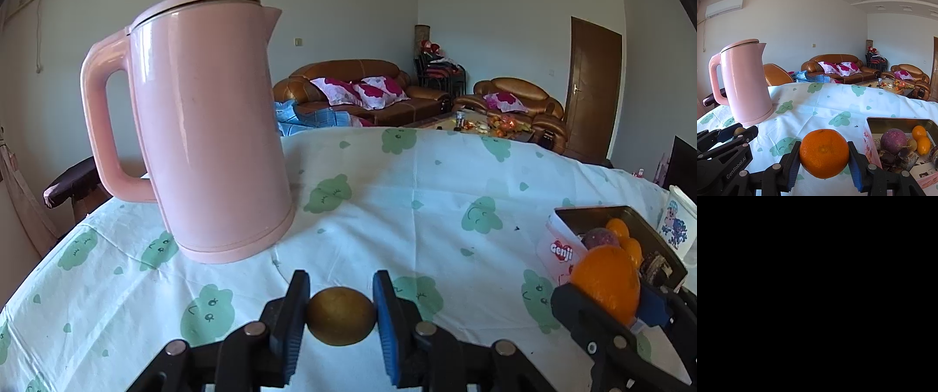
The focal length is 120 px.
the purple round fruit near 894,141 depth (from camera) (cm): 15.1
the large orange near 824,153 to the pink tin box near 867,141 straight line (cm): 12.6
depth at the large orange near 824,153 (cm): 8.2
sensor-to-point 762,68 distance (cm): 30.1
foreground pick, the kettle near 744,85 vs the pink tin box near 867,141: pink tin box
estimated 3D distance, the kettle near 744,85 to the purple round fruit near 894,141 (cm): 34.9
